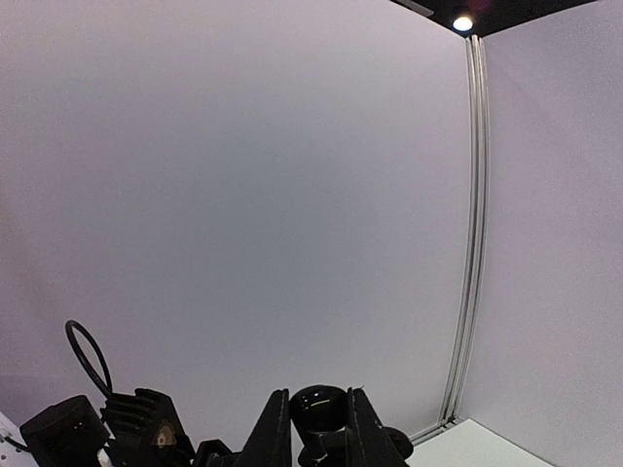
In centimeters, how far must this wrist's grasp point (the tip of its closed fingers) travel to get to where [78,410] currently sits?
17.4

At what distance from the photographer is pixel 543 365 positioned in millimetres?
518

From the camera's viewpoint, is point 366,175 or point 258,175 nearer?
point 258,175

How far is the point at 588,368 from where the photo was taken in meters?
0.428

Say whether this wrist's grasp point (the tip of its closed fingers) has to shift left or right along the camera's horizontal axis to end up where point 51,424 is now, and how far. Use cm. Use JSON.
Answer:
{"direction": "left", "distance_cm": 15.9}

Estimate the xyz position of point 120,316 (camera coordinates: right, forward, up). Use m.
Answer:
(-0.270, 0.402, -0.118)

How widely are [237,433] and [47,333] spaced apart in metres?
0.350

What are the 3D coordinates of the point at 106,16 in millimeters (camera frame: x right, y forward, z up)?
(-296, 341, 310)

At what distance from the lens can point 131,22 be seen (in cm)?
36.0

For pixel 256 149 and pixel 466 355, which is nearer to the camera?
pixel 256 149

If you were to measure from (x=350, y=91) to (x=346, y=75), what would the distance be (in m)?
0.030

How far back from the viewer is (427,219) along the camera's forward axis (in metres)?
0.620

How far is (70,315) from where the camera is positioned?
0.369 meters

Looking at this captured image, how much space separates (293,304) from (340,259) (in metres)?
0.106

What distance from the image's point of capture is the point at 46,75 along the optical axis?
0.317m

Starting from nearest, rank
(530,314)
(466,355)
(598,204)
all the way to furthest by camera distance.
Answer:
1. (598,204)
2. (530,314)
3. (466,355)

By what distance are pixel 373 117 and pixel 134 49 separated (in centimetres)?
39.8

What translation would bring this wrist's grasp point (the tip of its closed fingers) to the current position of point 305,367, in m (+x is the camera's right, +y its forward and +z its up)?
(-0.015, 0.444, -0.178)

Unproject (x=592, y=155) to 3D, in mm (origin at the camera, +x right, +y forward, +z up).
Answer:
(495, 433, 137)

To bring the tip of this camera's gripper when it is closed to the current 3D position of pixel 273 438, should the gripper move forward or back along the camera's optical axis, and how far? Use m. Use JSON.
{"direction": "back", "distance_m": 0.027}

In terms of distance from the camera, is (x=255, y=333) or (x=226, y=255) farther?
(x=255, y=333)

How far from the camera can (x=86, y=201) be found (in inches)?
14.56

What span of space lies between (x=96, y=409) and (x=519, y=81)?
3.205 feet

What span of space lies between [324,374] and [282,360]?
0.295ft

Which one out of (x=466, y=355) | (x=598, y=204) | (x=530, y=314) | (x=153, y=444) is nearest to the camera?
(x=153, y=444)

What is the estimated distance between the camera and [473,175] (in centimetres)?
66.4

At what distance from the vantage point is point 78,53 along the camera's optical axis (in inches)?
13.13
